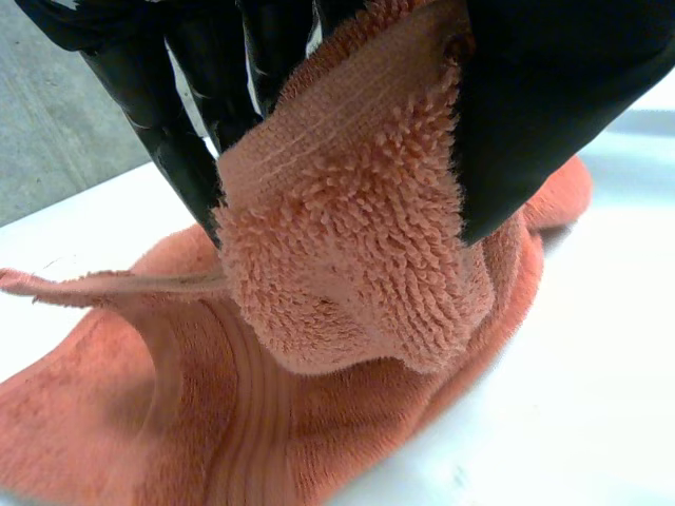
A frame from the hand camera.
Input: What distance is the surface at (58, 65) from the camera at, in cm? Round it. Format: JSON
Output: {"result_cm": 57}
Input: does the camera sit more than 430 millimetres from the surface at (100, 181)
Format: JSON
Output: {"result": true}
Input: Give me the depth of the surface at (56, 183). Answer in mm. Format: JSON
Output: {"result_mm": 607}
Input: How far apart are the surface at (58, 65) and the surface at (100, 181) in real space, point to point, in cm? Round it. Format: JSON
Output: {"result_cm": 17}
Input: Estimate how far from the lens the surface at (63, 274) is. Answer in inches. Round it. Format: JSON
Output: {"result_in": 16}
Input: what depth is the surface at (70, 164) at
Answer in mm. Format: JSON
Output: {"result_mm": 612}
